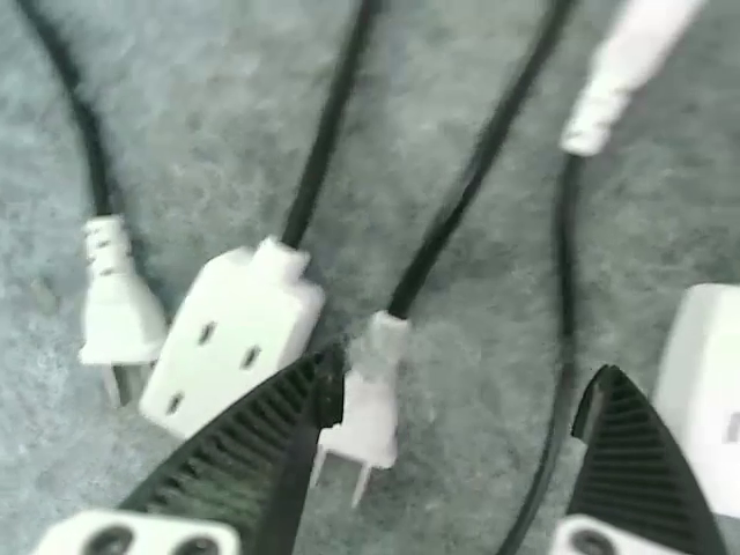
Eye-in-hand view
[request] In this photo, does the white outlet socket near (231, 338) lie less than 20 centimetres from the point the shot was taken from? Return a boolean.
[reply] True
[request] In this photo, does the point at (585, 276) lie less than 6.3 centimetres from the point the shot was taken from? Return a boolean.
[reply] False
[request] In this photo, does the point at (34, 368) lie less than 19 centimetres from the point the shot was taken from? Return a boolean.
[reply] True
